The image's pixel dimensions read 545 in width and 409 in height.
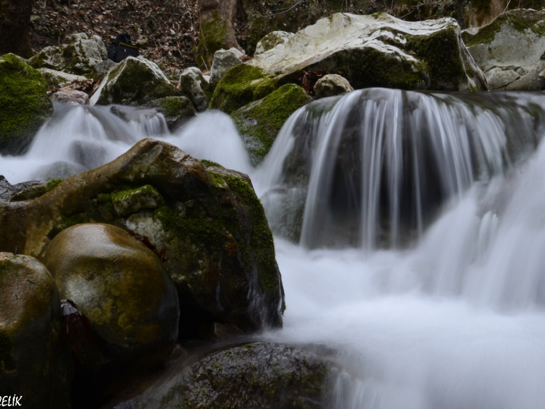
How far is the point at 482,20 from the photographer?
11292 mm

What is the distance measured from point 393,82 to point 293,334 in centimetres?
496

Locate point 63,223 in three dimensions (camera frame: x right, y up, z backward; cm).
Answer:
(-120, -11, -292)

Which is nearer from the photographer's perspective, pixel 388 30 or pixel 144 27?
pixel 388 30

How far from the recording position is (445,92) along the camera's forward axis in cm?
626

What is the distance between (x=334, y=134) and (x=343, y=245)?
4.22 ft

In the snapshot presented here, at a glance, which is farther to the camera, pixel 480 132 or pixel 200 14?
pixel 200 14

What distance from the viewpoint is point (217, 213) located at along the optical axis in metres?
2.87

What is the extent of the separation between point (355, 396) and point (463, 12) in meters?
11.2

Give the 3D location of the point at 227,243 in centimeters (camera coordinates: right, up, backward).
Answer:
(-25, -22, -283)

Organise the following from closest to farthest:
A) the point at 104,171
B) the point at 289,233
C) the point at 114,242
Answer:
the point at 114,242 → the point at 104,171 → the point at 289,233

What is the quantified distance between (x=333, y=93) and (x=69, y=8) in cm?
1014

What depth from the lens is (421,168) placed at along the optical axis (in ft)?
16.9

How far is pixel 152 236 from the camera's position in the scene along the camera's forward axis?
2.76m

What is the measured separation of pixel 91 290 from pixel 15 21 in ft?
32.0

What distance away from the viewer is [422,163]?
5159 millimetres

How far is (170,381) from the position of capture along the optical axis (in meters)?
2.38

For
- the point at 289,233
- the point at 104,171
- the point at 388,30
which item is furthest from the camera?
the point at 388,30

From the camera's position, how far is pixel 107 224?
2.66 meters

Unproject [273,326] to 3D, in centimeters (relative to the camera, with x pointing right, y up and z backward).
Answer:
(0, -75, -311)

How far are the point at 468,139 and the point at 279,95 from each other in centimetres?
240

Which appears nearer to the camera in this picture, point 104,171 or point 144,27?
point 104,171

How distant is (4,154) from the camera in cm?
621
